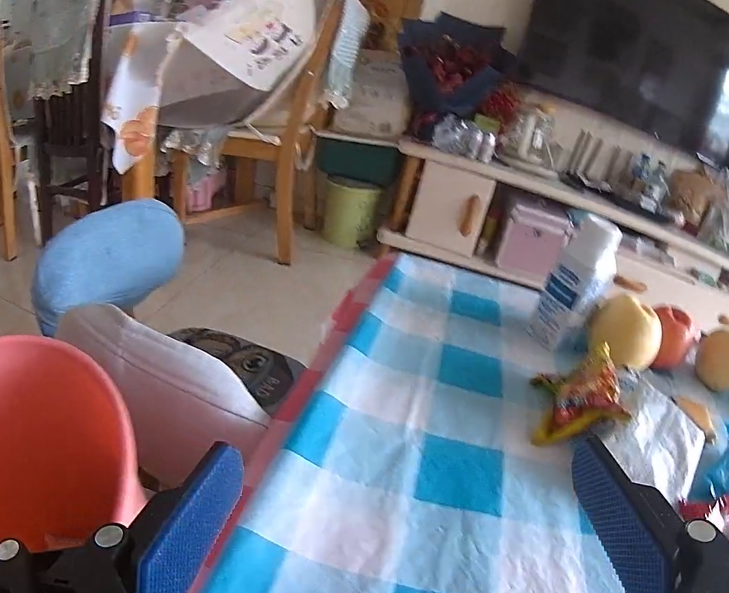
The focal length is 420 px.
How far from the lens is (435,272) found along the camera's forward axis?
0.502 meters

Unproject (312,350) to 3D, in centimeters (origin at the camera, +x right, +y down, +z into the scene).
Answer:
(-13.7, 13.9, 109.4)

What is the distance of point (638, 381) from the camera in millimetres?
315

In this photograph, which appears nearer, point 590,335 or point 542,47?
point 590,335

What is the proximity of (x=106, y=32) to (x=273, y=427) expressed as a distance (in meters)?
1.218

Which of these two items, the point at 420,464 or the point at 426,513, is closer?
the point at 426,513

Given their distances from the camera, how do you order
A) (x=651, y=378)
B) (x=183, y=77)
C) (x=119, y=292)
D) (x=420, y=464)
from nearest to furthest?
(x=420, y=464) → (x=651, y=378) → (x=119, y=292) → (x=183, y=77)

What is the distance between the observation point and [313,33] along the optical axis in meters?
1.030

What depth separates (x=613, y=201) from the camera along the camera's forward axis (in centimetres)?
134.1

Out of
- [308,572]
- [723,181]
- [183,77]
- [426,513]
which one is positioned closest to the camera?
[308,572]

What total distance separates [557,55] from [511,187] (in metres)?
0.582

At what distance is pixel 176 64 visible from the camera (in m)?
0.938

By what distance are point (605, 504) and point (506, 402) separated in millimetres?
246

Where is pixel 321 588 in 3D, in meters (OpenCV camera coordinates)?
(-0.025, 0.140, 0.169)

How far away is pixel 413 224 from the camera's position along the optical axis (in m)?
1.474

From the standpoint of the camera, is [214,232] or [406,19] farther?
[214,232]

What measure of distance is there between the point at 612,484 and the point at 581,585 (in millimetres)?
170

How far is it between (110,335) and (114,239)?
245 mm

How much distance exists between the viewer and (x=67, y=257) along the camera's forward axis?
0.401 meters

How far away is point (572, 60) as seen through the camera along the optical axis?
4.211 feet

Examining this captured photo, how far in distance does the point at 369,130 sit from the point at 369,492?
1442mm

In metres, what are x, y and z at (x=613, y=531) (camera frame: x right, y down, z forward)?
(0.056, 0.053, 0.073)

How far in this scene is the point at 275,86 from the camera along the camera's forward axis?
1133mm
